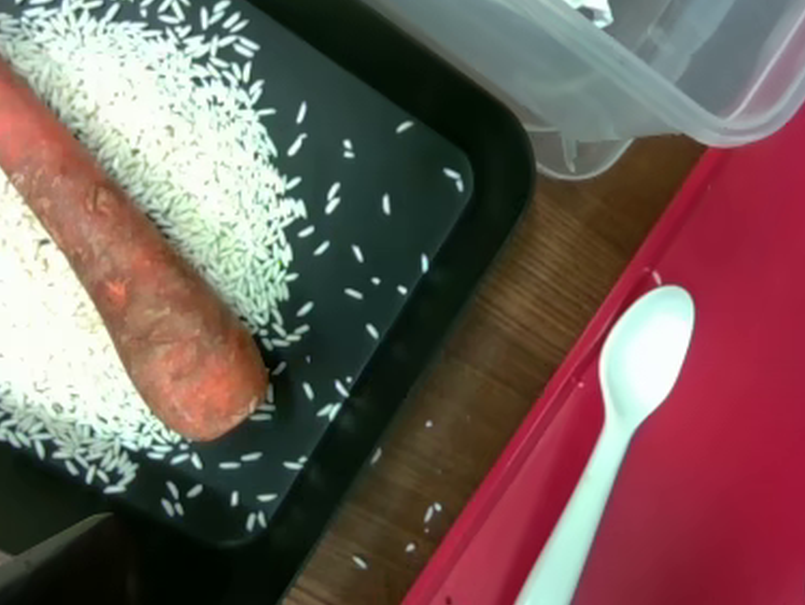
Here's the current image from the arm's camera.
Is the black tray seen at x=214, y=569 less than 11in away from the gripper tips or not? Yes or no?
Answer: Yes
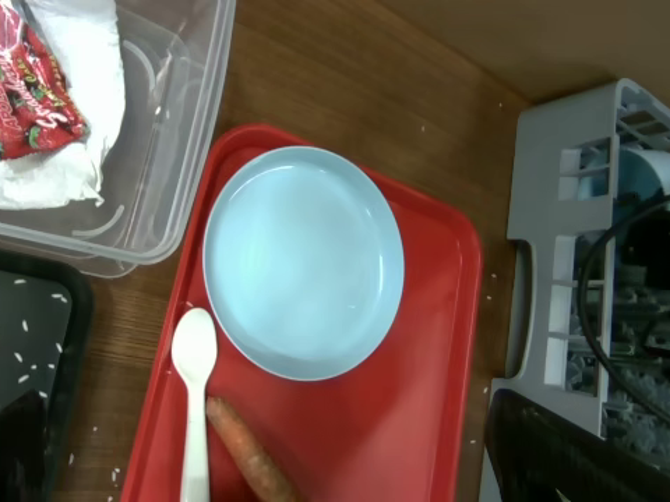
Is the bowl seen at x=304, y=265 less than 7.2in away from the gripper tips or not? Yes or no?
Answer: No
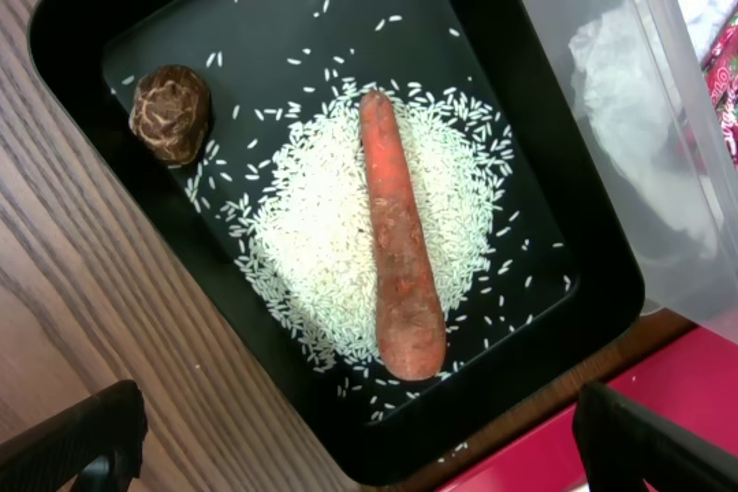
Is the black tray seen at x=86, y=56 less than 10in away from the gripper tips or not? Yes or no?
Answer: Yes
